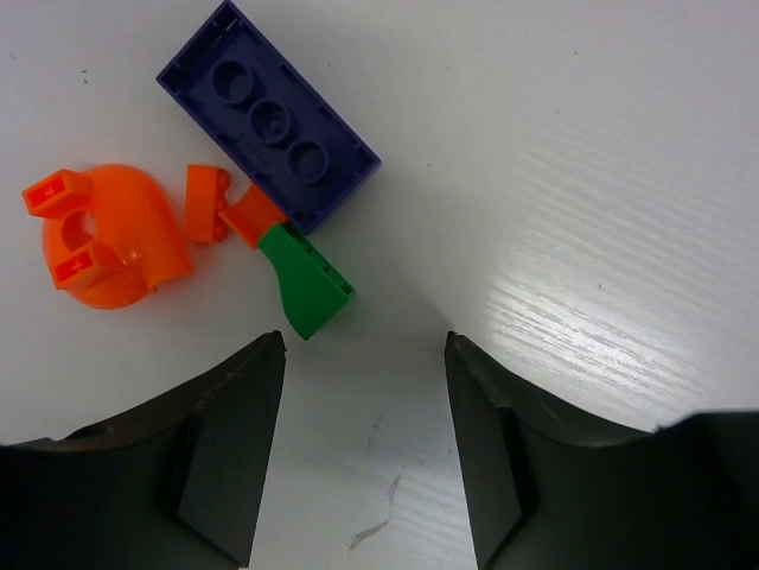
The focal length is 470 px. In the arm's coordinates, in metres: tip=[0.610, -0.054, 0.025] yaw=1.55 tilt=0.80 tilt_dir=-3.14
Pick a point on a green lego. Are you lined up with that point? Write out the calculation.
Green lego: at (314, 291)
Going straight down, the gripper lands at: (364, 339)
Gap right in the image ~ -0.014 m
Gap up in the image ~ 0.018 m
Image right, in the arm's axes = (cos(yaw), sin(yaw)) = (cos(1.55), sin(1.55)) = (0.021, 1.000)
Image up, in the arm's axes = (-sin(yaw), cos(yaw)) = (-1.000, 0.021)
Move = gap right * image right + gap up * image up = -0.014 * (0.021, 1.000) + 0.018 * (-1.000, 0.021) = (-0.018, -0.014) m
New position = tip + move = (0.610, -0.054) + (-0.018, -0.014) = (0.592, -0.068) m
Distance to move = sqrt((-0.018)**2 + (-0.014)**2) = 0.023 m
Lined up (within 0.02 m)? 0.023 >= 0.02, so no
